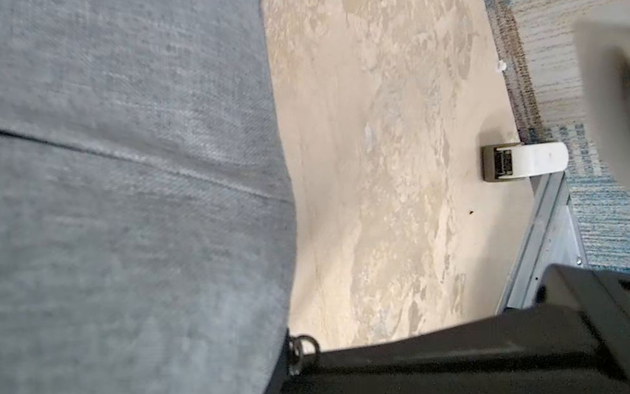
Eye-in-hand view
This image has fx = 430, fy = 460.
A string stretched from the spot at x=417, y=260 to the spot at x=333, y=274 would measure 91 mm.
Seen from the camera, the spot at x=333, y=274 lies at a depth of 235 mm.
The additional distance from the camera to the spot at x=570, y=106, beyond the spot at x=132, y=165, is 447 mm.
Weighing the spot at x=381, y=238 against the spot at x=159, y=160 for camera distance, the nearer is the spot at x=159, y=160.
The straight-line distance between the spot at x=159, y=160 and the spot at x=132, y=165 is 7 mm.
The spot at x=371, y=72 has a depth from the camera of 273 mm.
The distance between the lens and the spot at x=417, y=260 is 307 mm.
